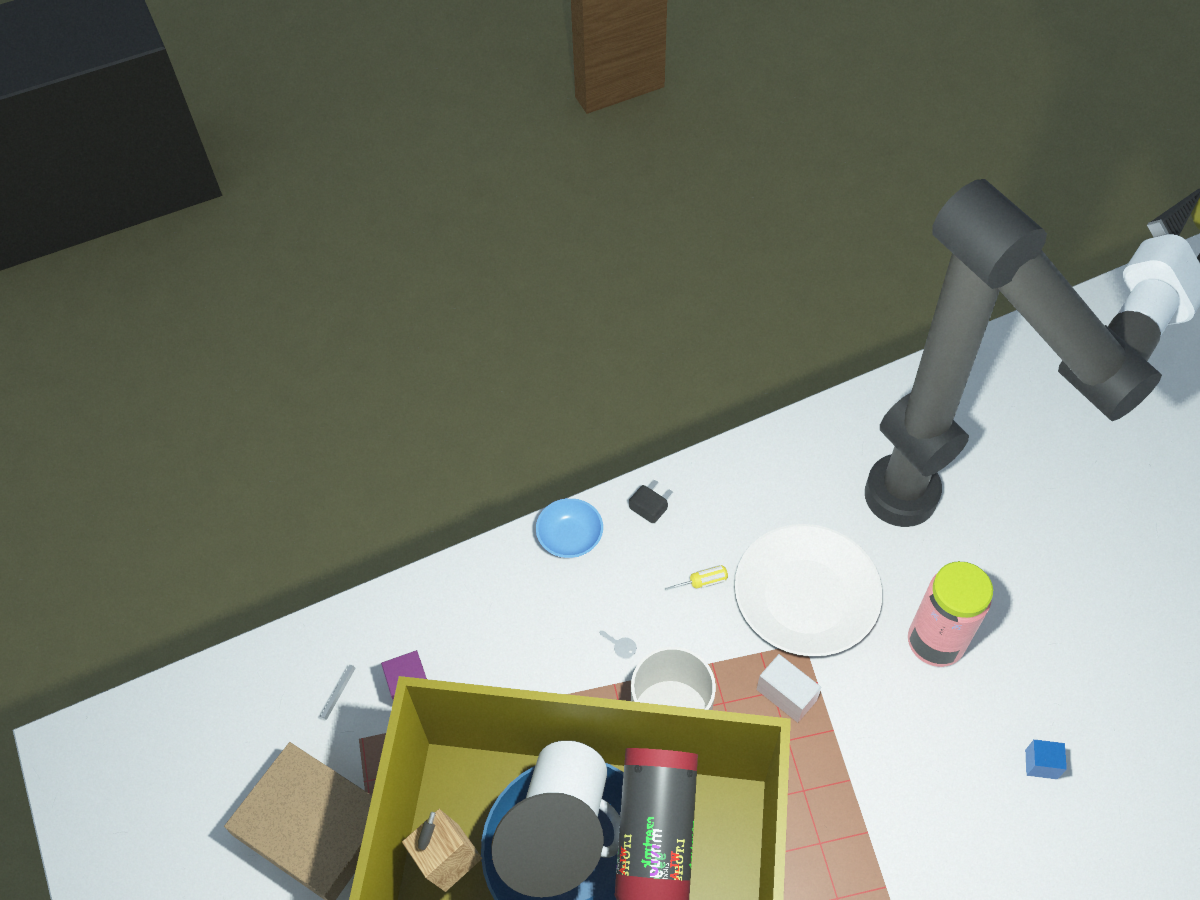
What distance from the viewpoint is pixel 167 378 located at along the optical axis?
2.48 metres

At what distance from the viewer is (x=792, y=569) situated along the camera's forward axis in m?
1.45

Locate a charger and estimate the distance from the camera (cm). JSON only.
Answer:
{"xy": [649, 502], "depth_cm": 147.5}

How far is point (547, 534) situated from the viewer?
1.47 m

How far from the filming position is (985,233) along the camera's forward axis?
1067 mm

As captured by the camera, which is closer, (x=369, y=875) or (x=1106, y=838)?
(x=369, y=875)

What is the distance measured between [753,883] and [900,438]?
1.635 feet

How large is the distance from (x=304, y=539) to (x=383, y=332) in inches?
19.32

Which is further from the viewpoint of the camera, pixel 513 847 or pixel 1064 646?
pixel 1064 646

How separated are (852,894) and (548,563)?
1.619 feet

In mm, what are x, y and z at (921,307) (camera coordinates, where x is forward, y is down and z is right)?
(2544, -293, 661)

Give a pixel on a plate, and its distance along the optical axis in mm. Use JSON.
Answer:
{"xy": [808, 590], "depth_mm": 1430}

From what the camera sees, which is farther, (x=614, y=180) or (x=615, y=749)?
(x=614, y=180)

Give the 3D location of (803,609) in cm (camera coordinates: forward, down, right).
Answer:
(141.7, 18.3, 23.3)

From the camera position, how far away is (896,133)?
2817 mm

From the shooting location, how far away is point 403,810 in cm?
124.2

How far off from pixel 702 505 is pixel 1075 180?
5.491ft

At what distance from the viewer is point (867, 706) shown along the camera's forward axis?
135.8 centimetres

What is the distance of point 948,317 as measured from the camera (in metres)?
1.18
